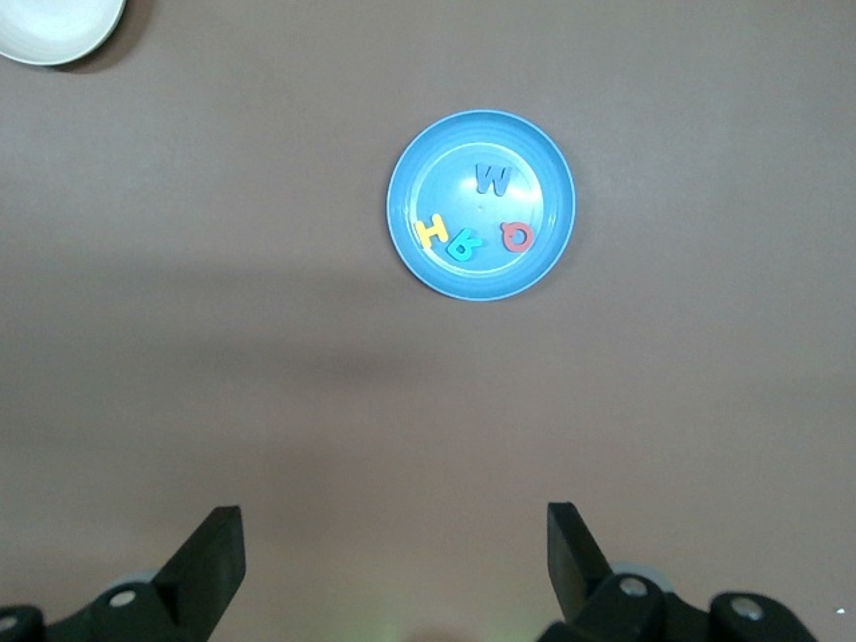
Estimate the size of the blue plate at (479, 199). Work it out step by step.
True span ≈ 19.7 cm
Edges: (480, 110), (480, 300)
Apparent span = 300 - 110 = 190 px
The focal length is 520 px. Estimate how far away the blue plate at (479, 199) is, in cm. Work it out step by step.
Distance = focal length * true span / apparent span = 520 * 19.7 / 190 = 53.9 cm
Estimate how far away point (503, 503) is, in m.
0.64
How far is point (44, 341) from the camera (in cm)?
62.8
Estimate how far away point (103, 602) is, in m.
0.10
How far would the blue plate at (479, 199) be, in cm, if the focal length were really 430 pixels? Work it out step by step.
Distance = focal length * true span / apparent span = 430 * 19.7 / 190 = 44.6 cm
